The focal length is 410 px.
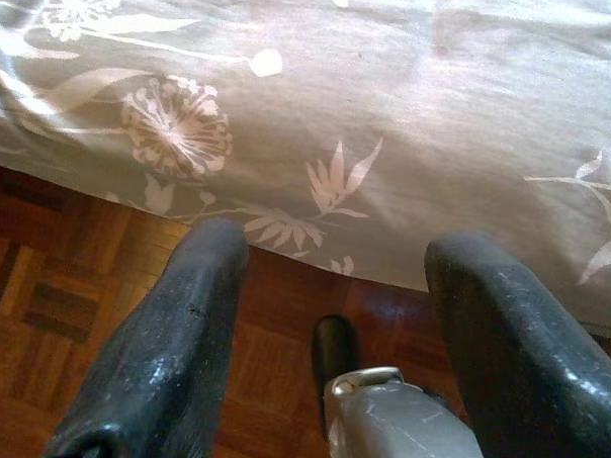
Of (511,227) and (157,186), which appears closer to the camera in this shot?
(511,227)

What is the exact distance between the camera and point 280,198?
0.774 ft

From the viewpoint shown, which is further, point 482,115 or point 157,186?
point 157,186

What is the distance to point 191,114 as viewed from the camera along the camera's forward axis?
0.210 meters

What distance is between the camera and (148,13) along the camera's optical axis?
0.204m

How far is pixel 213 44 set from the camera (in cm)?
19.9

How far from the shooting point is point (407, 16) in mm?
183

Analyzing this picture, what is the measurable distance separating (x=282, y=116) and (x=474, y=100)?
8.9cm

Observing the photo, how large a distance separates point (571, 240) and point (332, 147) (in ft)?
0.407

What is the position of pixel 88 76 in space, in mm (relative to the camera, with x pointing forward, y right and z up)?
(212, -114, 80)

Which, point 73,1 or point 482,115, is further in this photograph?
point 73,1

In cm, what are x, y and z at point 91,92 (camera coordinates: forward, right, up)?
(21.5, -11.4, 7.3)

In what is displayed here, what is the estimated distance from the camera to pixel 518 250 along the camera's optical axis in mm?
207

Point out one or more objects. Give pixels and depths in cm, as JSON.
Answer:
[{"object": "wooden floor", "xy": [74, 313], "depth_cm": 71.9}]

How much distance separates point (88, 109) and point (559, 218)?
0.808 feet

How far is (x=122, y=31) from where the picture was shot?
0.206 metres

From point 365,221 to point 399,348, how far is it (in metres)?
0.528

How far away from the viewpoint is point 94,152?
23.2 centimetres
